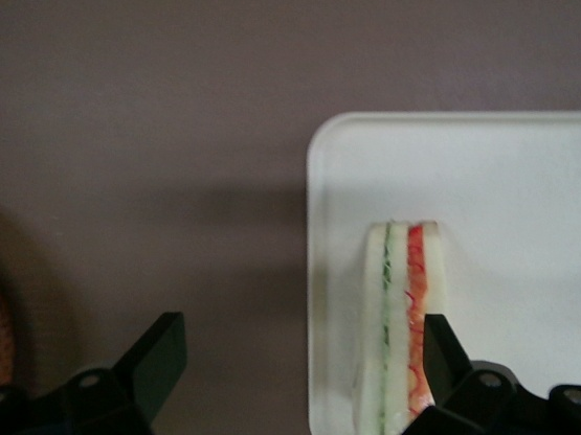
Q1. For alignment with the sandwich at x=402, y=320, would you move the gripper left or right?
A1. right

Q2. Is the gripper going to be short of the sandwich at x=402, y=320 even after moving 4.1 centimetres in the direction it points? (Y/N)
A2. Y

